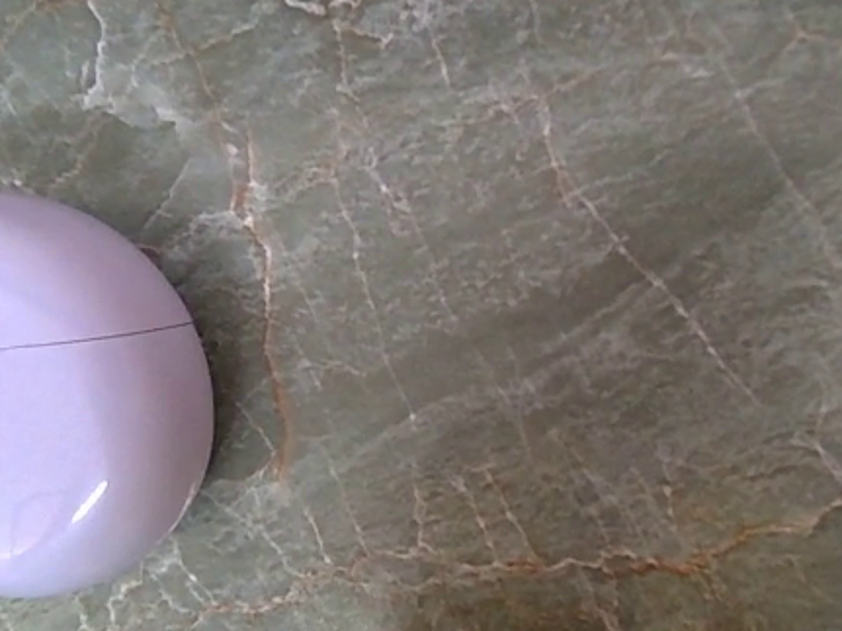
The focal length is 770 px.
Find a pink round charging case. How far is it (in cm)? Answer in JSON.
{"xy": [51, 405], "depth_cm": 8.2}
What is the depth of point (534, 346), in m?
0.091
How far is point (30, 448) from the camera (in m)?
0.084
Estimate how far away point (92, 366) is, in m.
0.081
